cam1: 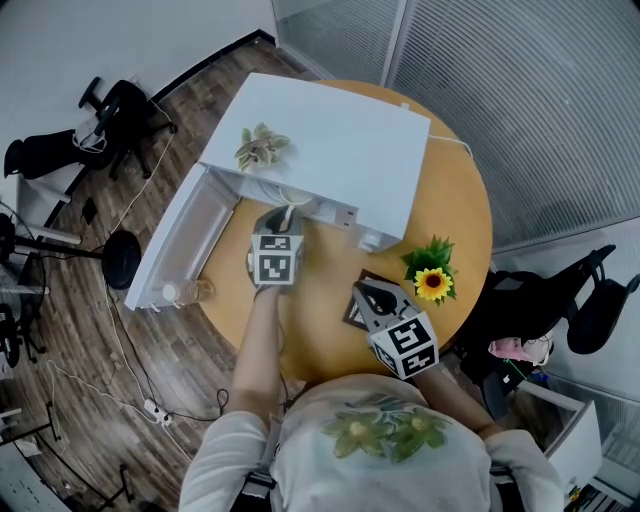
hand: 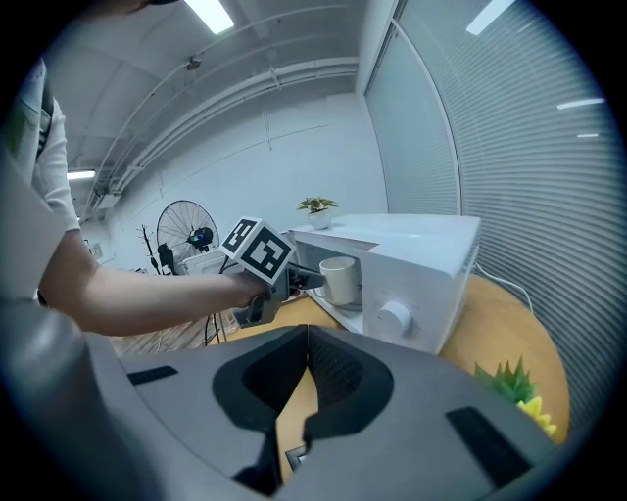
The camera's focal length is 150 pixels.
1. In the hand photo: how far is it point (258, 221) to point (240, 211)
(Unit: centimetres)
224.0 cm
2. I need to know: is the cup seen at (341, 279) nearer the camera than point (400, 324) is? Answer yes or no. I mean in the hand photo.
no
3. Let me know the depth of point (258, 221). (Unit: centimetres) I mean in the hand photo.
18.6 cm
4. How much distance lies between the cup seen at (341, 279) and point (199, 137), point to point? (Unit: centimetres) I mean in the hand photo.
317.9 cm
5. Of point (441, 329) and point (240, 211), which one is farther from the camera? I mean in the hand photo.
point (240, 211)
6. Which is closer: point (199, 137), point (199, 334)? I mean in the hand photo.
point (199, 334)
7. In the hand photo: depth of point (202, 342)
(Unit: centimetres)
116.1 cm
